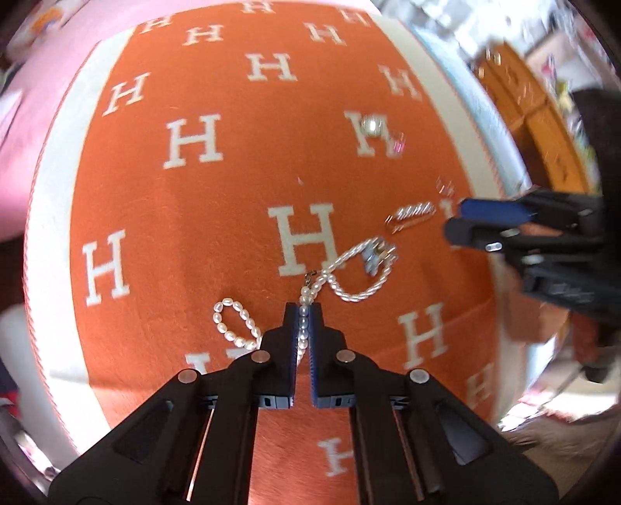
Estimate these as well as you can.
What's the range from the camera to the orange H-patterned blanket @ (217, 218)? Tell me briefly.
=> Close to 15.3 cm.
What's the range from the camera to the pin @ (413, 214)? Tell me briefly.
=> Close to 18.3 cm.
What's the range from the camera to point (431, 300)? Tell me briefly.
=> Close to 17.3 cm.
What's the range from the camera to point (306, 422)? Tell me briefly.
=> Close to 13.8 cm.
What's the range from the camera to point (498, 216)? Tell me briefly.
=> Close to 11.7 cm.
